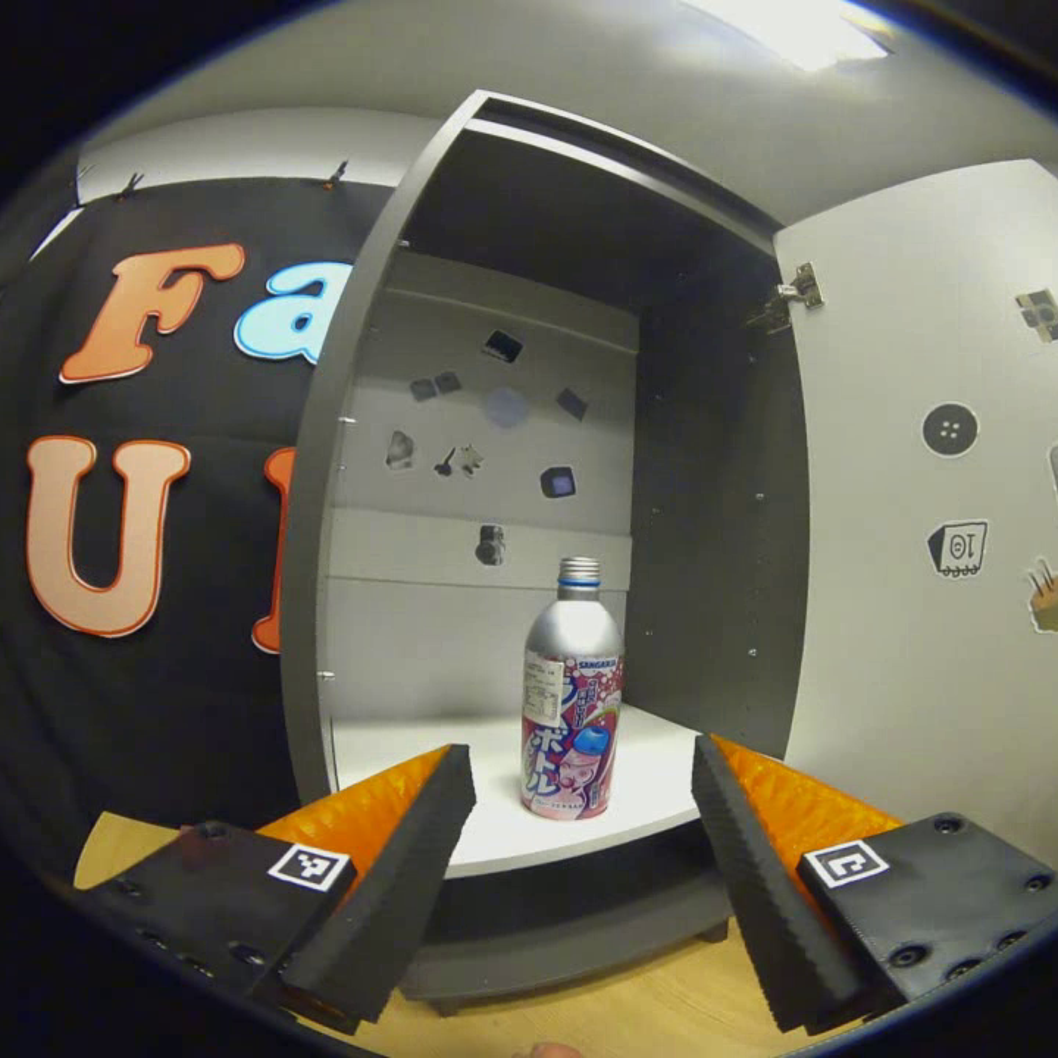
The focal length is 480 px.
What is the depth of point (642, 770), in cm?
35.8
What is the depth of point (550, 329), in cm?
54.8
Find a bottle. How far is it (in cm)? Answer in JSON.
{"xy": [572, 648], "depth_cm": 26.6}
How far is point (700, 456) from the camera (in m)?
0.496
